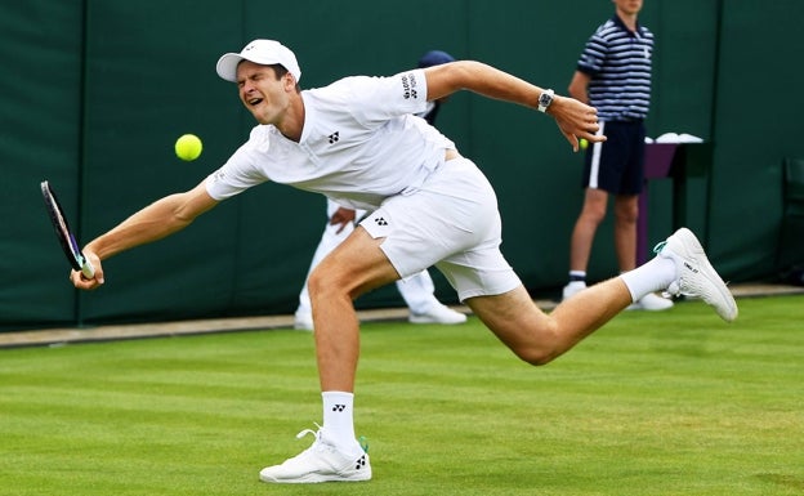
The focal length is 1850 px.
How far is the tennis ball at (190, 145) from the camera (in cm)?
1058.6
